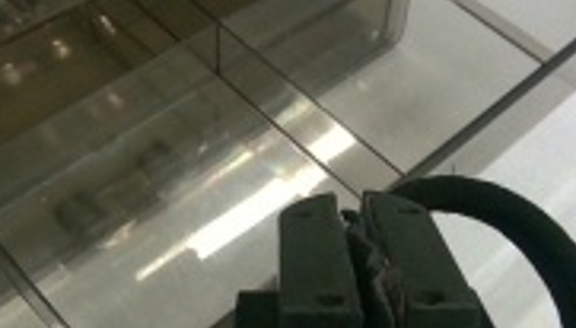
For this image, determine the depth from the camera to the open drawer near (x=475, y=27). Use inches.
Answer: It's about 8.1 inches away.
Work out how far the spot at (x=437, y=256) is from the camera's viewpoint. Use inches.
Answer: Depth: 3.4 inches.
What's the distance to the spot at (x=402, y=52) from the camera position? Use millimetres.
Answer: The depth is 248 millimetres.
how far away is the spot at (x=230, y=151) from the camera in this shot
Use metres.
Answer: 0.214 metres.
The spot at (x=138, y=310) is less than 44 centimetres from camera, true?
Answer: Yes.
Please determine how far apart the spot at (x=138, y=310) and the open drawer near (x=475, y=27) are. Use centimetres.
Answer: Roughly 12.5 centimetres in a straight line.
